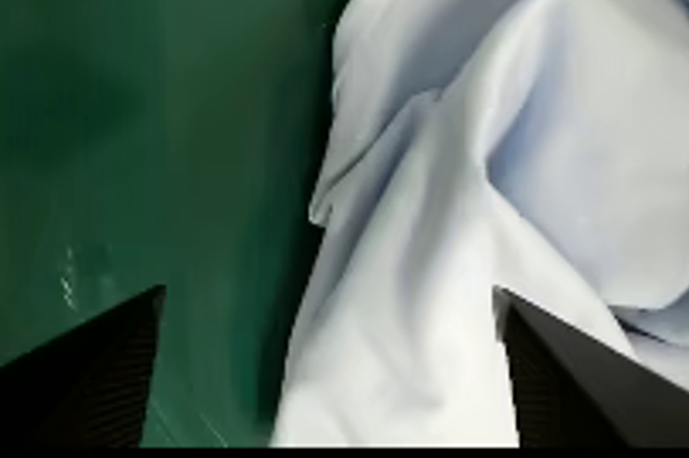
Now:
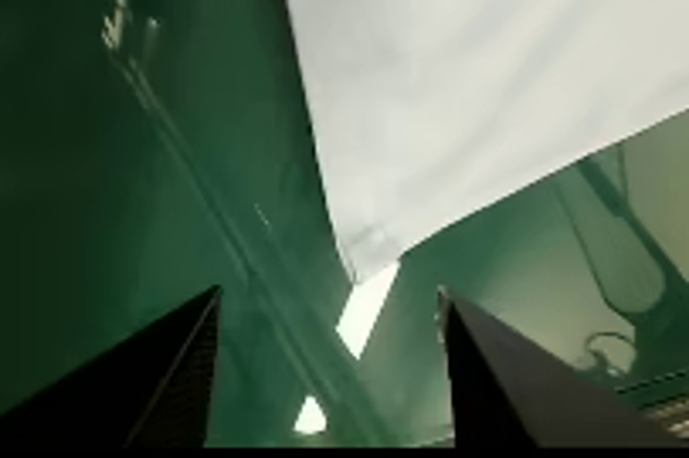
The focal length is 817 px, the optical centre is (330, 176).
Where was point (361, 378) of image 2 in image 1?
out of view
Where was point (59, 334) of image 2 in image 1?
out of view
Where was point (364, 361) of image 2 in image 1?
out of view
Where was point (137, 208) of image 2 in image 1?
out of view
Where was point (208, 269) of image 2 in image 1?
out of view
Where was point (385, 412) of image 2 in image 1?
out of view
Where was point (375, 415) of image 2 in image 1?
out of view
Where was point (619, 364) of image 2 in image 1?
out of view
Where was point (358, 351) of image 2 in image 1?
out of view
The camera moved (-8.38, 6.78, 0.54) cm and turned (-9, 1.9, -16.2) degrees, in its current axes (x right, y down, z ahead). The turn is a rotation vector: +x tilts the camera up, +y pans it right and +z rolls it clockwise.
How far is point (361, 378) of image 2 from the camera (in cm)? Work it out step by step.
In image 1: out of view, so can't triangulate
Estimated depth ≈ 37.0 cm
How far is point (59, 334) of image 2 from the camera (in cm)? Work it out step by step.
In image 1: out of view, so can't triangulate
Estimated depth ≈ 27.6 cm
